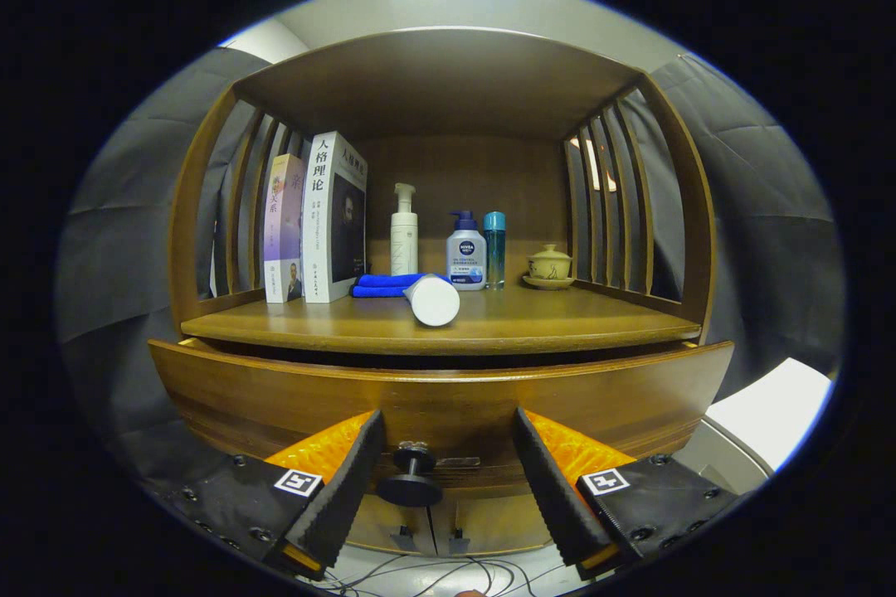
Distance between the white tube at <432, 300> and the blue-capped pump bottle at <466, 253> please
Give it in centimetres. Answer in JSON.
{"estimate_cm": 21.7}
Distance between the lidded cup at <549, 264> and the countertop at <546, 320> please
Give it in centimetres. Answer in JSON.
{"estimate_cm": 21.3}
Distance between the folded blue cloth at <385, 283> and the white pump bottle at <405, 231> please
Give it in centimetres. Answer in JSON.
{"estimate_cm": 10.9}
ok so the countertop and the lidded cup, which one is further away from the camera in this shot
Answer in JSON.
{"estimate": "lidded cup"}
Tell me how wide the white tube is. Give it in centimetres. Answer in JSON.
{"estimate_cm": 3.8}
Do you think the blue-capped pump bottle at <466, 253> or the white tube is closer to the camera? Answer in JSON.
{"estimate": "white tube"}
